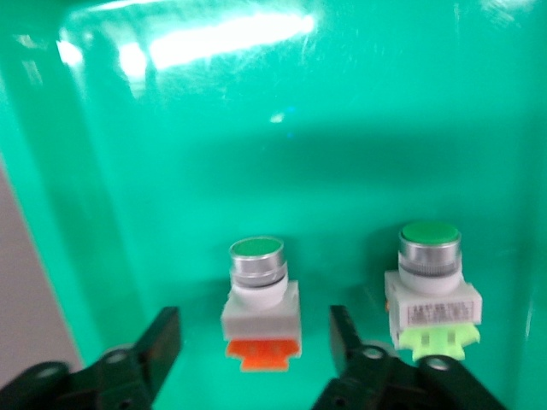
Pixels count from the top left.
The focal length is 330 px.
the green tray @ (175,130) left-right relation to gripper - left
